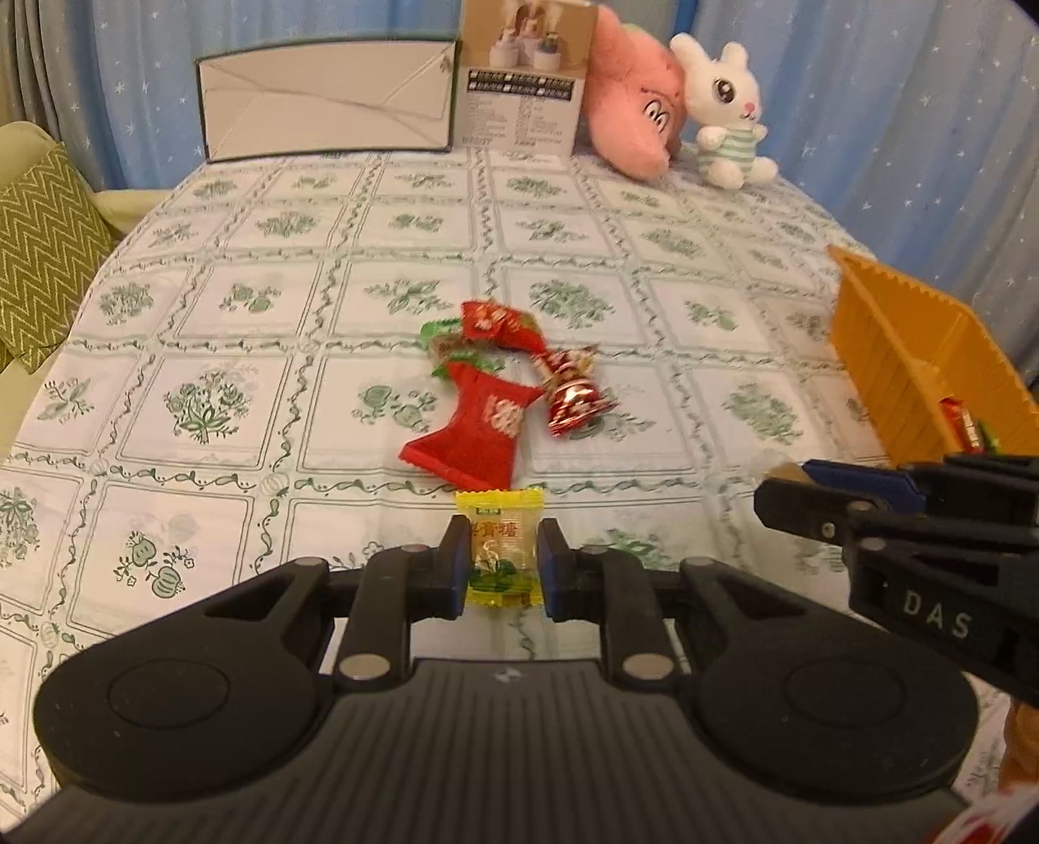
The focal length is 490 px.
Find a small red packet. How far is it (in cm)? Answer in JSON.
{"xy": [499, 323], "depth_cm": 25.0}
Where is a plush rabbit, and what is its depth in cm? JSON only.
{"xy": [723, 98], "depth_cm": 41.4}
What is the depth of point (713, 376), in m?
0.271
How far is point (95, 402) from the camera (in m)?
0.201
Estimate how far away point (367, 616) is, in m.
0.073
